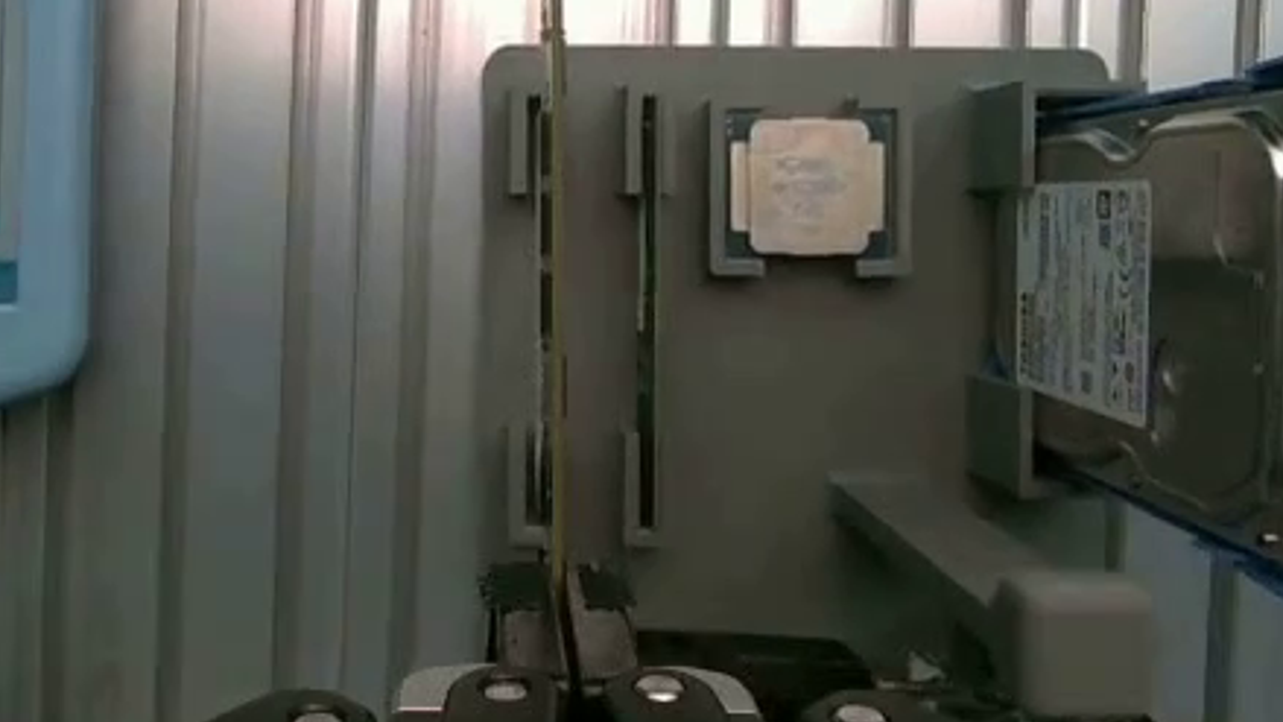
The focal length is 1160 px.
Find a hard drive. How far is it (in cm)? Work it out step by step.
Location: (1202, 343)
Opposite edges: (1200, 530), (1211, 97)
Size in the image = sqrt((1211 - 1200)^2 + (530 - 97)^2) = 433 px
Physical size ≈ 10.1 cm
Depth = focal length * physical size / size in the image = 1160 * 10.1 / 433 = 27.1 cm
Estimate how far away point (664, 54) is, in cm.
38.2
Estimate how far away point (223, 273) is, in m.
0.389
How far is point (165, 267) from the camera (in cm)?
38.9
